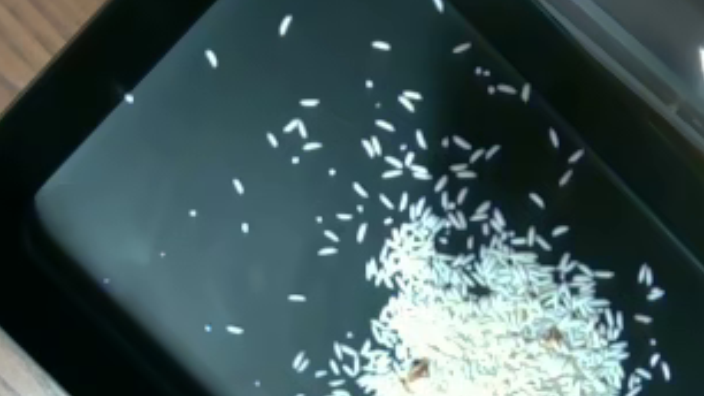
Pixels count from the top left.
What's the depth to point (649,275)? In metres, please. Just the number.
0.26

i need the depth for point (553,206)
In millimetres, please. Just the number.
263

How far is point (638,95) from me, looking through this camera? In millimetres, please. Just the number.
241

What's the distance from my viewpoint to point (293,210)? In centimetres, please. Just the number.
27

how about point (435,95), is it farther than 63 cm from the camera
nope

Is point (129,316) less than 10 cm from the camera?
nope

